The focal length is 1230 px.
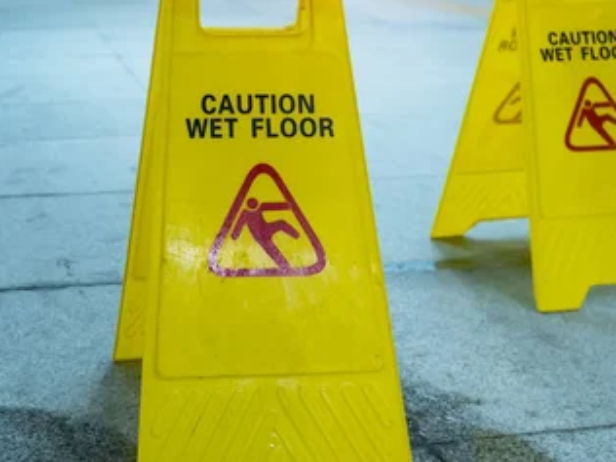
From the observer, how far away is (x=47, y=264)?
3414mm

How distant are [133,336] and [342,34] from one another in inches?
34.4

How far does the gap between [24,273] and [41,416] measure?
1.01 m

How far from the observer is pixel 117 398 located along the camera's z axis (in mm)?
2456

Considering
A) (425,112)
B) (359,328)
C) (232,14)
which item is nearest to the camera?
(359,328)

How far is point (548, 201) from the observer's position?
300 cm

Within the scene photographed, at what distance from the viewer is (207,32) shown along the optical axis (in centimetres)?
212

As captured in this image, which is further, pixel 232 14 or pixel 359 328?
pixel 232 14

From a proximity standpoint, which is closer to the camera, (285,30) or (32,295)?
(285,30)

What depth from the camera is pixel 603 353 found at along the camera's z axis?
267 centimetres

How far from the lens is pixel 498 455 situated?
7.10ft

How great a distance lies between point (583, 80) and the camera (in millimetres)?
3064

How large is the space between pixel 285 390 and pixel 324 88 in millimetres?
511

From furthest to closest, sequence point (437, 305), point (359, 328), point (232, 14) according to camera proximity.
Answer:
point (232, 14) > point (437, 305) > point (359, 328)

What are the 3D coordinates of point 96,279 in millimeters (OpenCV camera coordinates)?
(-551, 126, 3263)

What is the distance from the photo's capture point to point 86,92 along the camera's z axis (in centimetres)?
658

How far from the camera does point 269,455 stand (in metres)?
1.99

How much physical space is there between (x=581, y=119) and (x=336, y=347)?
1.29 m

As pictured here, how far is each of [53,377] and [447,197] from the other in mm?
1397

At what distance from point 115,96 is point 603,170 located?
384cm

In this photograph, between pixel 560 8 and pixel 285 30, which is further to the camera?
pixel 560 8

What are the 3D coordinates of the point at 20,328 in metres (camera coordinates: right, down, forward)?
(-0.66, 0.22, 2.89)

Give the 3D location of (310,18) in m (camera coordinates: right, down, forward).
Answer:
(0.00, -0.36, 2.10)
